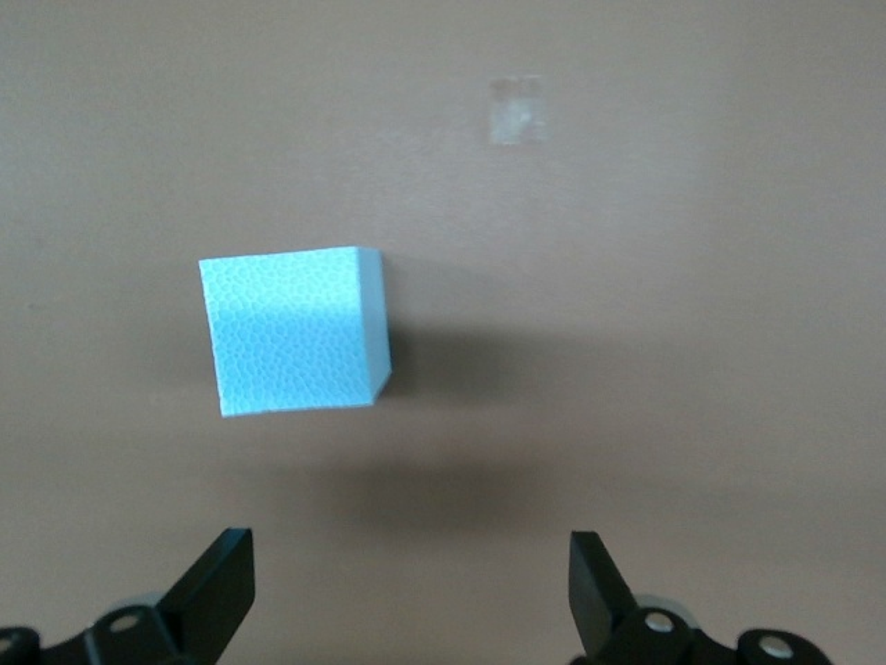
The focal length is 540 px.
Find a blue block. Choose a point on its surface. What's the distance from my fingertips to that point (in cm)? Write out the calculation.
Where the fingertips would meet: pixel (413, 541), depth ≈ 16.4 cm
Blue block: pixel (296, 317), depth ≈ 18.2 cm
Forward = object depth - fingertip depth = 18.2 - 16.4 = 1.8 cm
Right of the fingertips ≈ -4.1 cm
Down from the fingertips ≈ -6.9 cm
Straight-line distance = √(forward² + right² + down²) = √(1.8² + (-4.1)² + (-6.9)²) = 8.2 cm
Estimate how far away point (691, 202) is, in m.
0.239
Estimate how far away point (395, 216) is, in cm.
24.2
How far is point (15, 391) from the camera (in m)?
0.259
